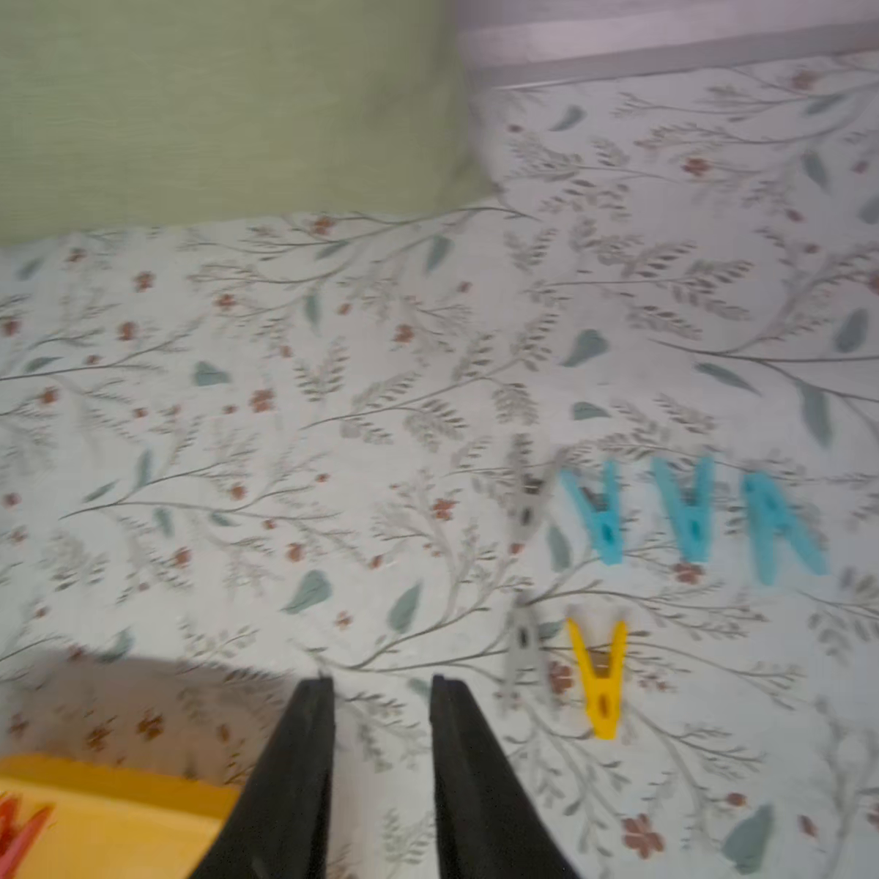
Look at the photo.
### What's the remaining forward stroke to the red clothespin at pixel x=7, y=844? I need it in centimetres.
About 9.5 centimetres along the axis.

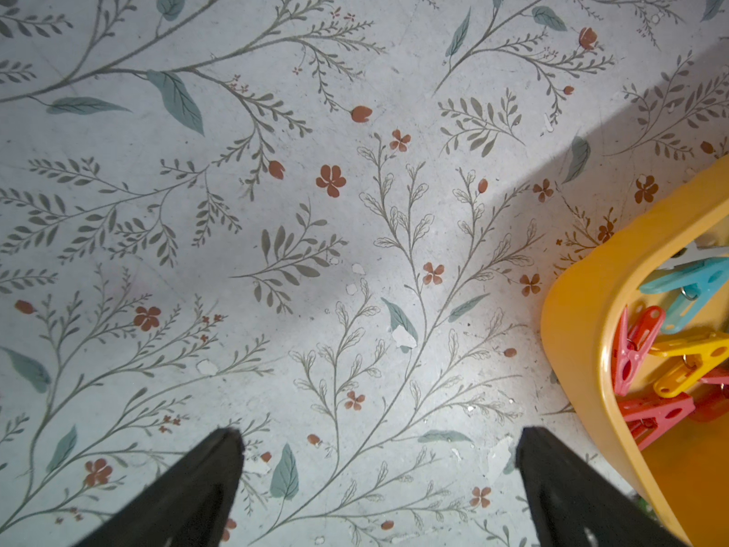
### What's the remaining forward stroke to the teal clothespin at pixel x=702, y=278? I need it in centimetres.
About 10.0 centimetres along the axis.

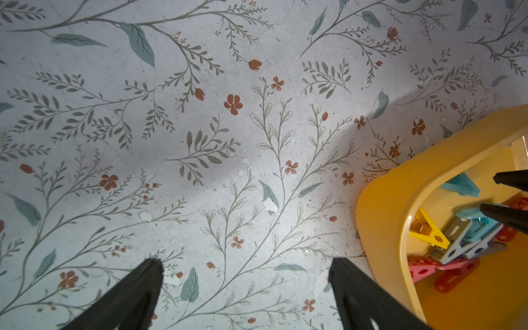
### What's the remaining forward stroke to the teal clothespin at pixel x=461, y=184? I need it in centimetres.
About 9.6 centimetres along the axis.

